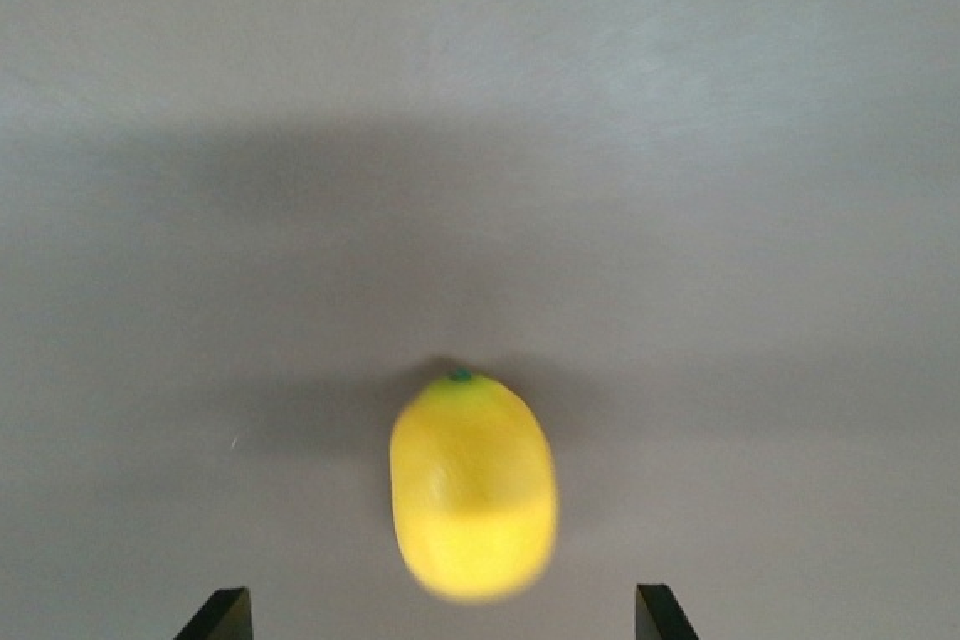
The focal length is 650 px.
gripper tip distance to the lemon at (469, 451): 6.6 cm
